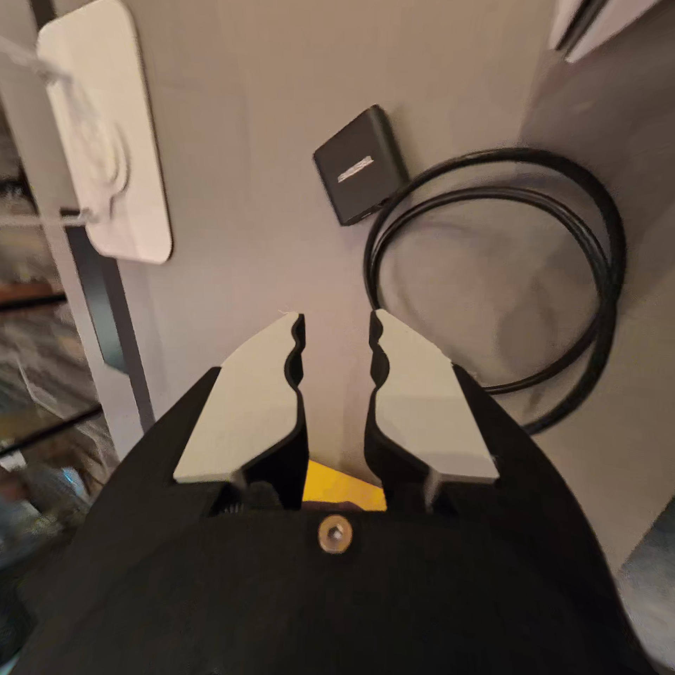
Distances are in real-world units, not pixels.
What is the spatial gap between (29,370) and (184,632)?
4.369m

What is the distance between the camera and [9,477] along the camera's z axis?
455.4cm

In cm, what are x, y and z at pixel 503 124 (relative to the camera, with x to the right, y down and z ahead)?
(9.4, -12.0, 15.9)

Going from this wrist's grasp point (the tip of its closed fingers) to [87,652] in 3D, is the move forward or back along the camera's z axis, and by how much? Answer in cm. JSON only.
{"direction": "back", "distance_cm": 10.5}

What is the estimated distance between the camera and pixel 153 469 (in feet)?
0.207

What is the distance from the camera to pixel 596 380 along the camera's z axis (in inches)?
6.64

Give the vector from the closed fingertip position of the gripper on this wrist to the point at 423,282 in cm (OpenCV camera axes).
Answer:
(6.3, -3.0, 6.5)

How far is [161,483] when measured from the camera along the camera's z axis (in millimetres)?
60

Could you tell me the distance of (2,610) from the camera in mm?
766

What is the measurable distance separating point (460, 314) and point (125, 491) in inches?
7.94

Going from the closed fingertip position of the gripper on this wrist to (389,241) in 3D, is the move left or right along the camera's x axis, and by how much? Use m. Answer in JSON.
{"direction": "right", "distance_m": 0.038}

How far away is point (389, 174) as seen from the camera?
175 millimetres

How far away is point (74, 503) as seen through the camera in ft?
12.839

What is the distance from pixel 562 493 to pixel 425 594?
3.8 cm

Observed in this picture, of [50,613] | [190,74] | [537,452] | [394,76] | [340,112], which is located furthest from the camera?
[190,74]

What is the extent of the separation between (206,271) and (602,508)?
397 millimetres

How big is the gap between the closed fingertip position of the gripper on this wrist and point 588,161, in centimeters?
15.5

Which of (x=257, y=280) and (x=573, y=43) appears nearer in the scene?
(x=573, y=43)

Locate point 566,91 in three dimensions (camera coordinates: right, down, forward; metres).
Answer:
(0.116, -0.125, 0.144)

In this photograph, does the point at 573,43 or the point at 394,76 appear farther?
the point at 394,76

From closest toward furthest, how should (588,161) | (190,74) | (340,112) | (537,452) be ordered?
(537,452) < (588,161) < (340,112) < (190,74)

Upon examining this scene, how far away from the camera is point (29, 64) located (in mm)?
268

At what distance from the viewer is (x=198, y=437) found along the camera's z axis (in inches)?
2.76

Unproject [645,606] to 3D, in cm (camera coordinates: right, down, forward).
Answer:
(24.4, 21.3, 22.4)

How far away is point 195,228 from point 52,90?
0.777 ft

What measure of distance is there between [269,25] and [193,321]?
27.9cm

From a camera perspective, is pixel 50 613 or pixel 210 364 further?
pixel 210 364
